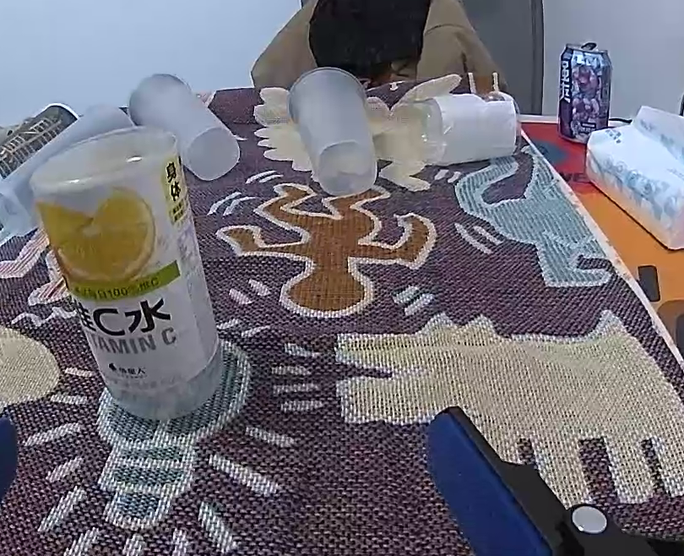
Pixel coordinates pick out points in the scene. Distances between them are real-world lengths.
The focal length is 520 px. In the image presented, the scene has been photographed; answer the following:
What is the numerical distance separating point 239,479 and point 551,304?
8.40 inches

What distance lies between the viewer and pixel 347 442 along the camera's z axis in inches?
9.00

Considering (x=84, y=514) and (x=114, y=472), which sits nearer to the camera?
(x=84, y=514)

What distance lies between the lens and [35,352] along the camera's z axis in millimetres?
276

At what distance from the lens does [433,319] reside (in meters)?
0.299

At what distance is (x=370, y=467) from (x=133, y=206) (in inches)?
5.78

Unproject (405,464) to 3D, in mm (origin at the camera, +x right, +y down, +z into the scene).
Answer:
(31, 81, 218)

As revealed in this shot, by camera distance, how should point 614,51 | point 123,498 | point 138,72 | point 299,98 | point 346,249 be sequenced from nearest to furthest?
1. point 123,498
2. point 346,249
3. point 299,98
4. point 614,51
5. point 138,72

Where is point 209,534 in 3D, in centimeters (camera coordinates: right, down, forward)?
(-4.9, 10.5, 18.7)

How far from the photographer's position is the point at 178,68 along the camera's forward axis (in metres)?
1.755

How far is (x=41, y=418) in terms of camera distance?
0.767 ft

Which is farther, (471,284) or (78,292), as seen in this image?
(471,284)

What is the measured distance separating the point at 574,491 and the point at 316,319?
175 millimetres

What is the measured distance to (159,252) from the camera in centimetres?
19.0

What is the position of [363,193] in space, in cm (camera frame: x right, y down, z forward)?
(2.0, -7.2, 44.5)

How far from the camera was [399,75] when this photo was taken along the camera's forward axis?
1.032 m

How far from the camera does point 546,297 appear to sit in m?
0.316

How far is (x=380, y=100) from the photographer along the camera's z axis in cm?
60.9

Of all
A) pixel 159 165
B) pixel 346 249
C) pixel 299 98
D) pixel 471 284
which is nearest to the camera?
pixel 159 165

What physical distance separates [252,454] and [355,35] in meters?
1.010

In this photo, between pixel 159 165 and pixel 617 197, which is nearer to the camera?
pixel 159 165

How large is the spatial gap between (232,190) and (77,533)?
0.347 metres

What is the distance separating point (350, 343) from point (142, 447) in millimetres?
123
